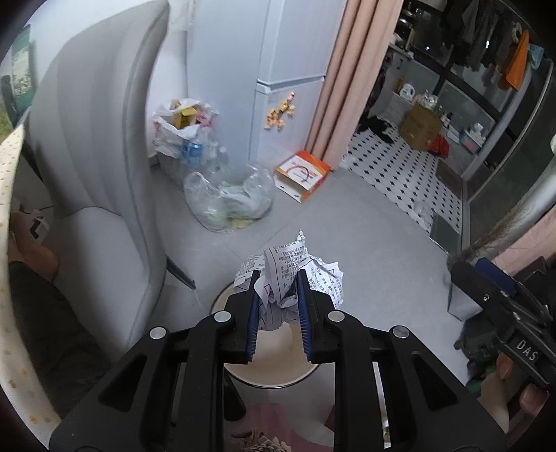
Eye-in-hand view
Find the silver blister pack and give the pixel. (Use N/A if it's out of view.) N/A
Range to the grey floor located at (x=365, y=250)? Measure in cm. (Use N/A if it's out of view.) 100.8 centimetres
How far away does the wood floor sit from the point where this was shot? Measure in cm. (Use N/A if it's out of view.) N/A
